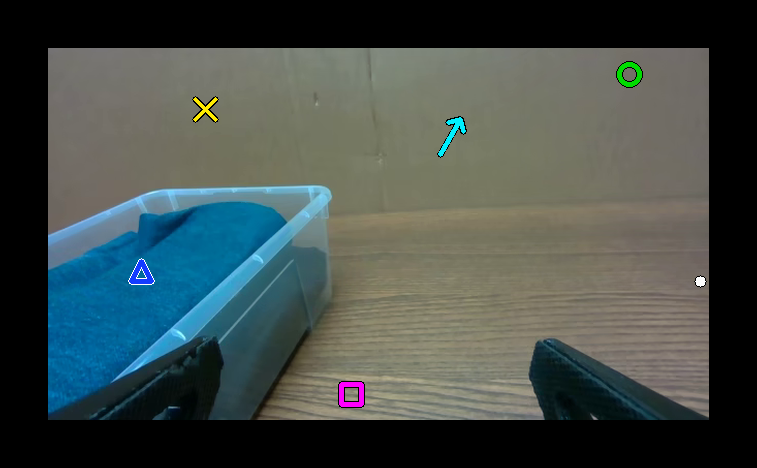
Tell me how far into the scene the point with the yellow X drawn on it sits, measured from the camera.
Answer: About 62.8 cm from the camera.
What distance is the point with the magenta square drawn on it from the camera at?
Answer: 29.6 cm or so.
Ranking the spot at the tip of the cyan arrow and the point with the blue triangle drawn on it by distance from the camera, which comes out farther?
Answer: The spot at the tip of the cyan arrow is deeper.
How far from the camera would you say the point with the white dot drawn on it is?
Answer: I'd estimate 37.4 cm.
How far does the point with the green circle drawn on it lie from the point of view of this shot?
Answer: The depth is 51.8 cm.
